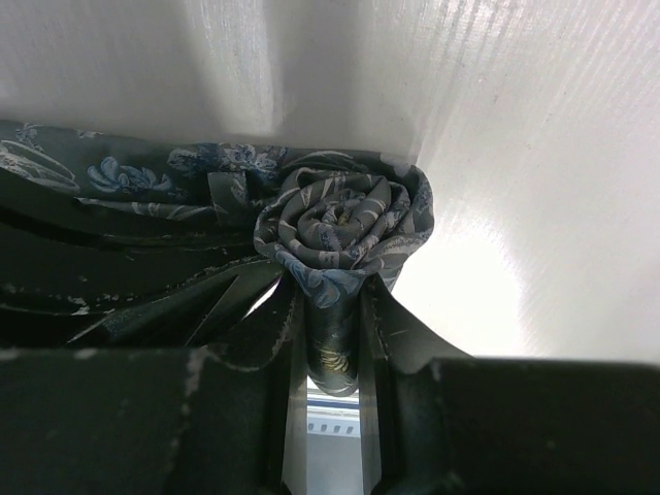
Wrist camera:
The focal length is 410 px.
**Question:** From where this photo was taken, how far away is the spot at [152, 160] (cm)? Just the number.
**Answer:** 15.6

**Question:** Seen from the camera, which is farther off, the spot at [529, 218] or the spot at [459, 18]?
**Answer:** spot at [529, 218]

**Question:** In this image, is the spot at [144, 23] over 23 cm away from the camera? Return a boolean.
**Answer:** false

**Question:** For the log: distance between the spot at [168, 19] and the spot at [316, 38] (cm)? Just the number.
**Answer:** 4.7

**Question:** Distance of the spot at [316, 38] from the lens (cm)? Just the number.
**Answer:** 13.4

